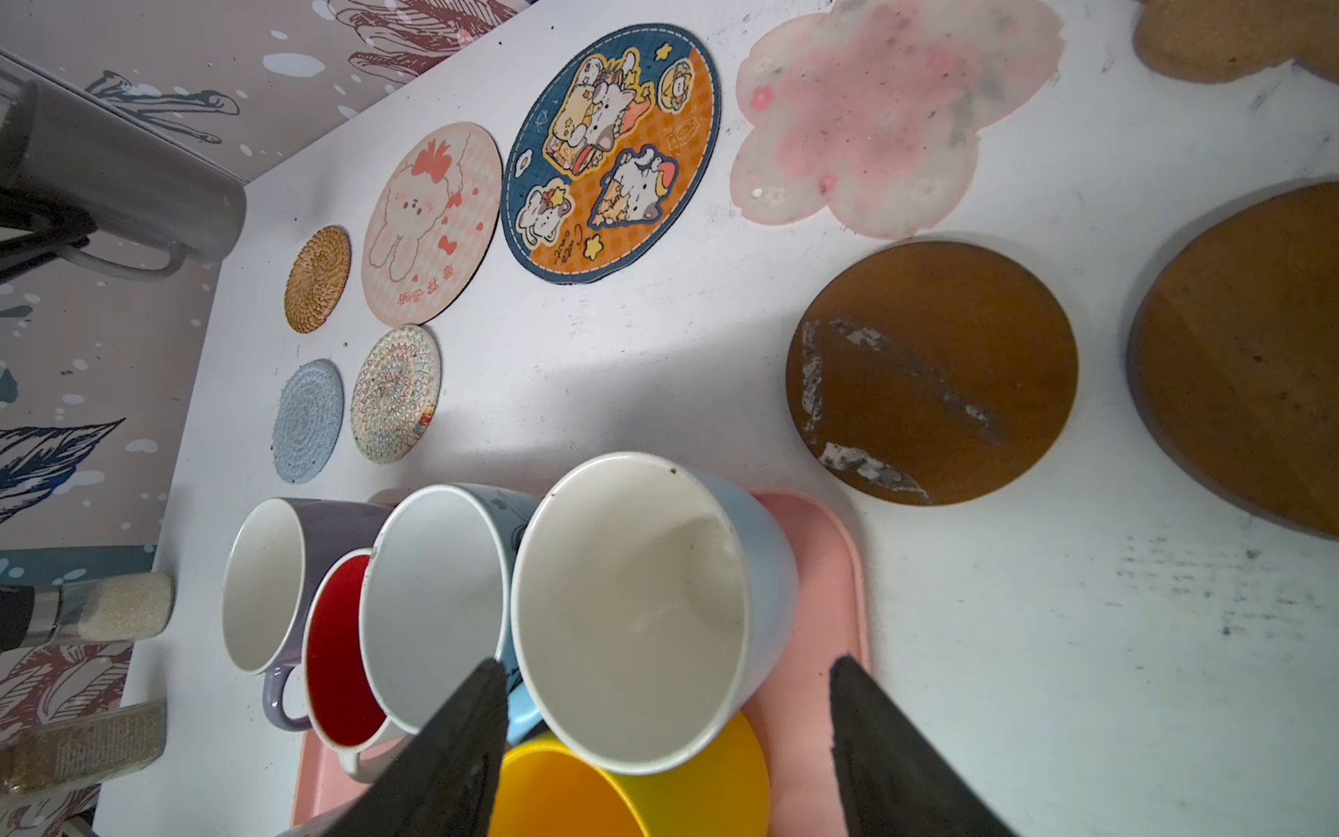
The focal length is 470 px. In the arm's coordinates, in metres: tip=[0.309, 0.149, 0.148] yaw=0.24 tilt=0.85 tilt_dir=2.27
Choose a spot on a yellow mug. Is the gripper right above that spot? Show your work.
Yellow mug: at (639, 800)
Going straight down, the gripper lands at: (802, 614)
Gap right in the picture ≈ -0.029 m
Gap up in the picture ≈ -0.037 m
Picture right, in the arm's axes = (cos(yaw), sin(yaw)) = (cos(0.24), sin(0.24)) = (0.971, 0.238)
Picture up, in the arm's axes = (-sin(yaw), cos(yaw)) = (-0.238, 0.971)
Move = gap right × picture right + gap up × picture up = -0.029 × (0.971, 0.238) + (-0.037) × (-0.238, 0.971) = (-0.019, -0.043) m
Target = tip + move = (0.309, 0.149) + (-0.019, -0.043) = (0.290, 0.106) m
Distance to move = √((-0.019)² + (-0.043)²) = 0.047 m
Lined up (within 0.02 m)? 0.047 ≥ 0.02, so no
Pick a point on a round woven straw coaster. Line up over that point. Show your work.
Round woven straw coaster: at (397, 388)
Going straight down, the gripper lands at: (802, 614)
Gap right in the picture ≈ -0.308 m
Gap up in the picture ≈ 0.143 m
Picture right, in the arm's axes = (cos(yaw), sin(yaw)) = (cos(0.24), sin(0.24)) = (0.971, 0.238)
Picture up, in the arm's axes = (-sin(yaw), cos(yaw)) = (-0.238, 0.971)
Move = gap right × picture right + gap up × picture up = -0.308 × (0.971, 0.238) + 0.143 × (-0.238, 0.971) = (-0.333, 0.066) m
Target = tip + move = (0.309, 0.149) + (-0.333, 0.066) = (-0.024, 0.215) m
Distance to move = √((-0.333)² + 0.066²) = 0.339 m
Lined up already (within 0.02 m)? 0.339 ≥ 0.02, so no
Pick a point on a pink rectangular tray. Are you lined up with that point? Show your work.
Pink rectangular tray: at (788, 716)
Going straight down, the gripper lands at: (802, 614)
Gap right in the picture ≈ -0.010 m
Gap up in the picture ≈ -0.040 m
Picture right, in the arm's axes = (cos(yaw), sin(yaw)) = (cos(0.24), sin(0.24)) = (0.971, 0.238)
Picture up, in the arm's axes = (-sin(yaw), cos(yaw)) = (-0.238, 0.971)
Move = gap right × picture right + gap up × picture up = -0.010 × (0.971, 0.238) + (-0.040) × (-0.238, 0.971) = (0.000, -0.041) m
Target = tip + move = (0.309, 0.149) + (0.000, -0.041) = (0.309, 0.108) m
Distance to move = √(0.000² + (-0.041)²) = 0.041 m
Lined up (within 0.02 m)? 0.041 ≥ 0.02, so no
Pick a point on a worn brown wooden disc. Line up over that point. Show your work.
Worn brown wooden disc: at (932, 364)
Going straight down, the gripper lands at: (802, 614)
Gap right in the picture ≈ 0.063 m
Gap up in the picture ≈ 0.097 m
Picture right, in the arm's axes = (cos(yaw), sin(yaw)) = (cos(0.24), sin(0.24)) = (0.971, 0.238)
Picture up, in the arm's axes = (-sin(yaw), cos(yaw)) = (-0.238, 0.971)
Move = gap right × picture right + gap up × picture up = 0.063 × (0.971, 0.238) + 0.097 × (-0.238, 0.971) = (0.038, 0.109) m
Target = tip + move = (0.309, 0.149) + (0.038, 0.109) = (0.347, 0.258) m
Distance to move = √(0.038² + 0.109²) = 0.115 m
Lined up already (within 0.02 m)? 0.115 ≥ 0.02, so no
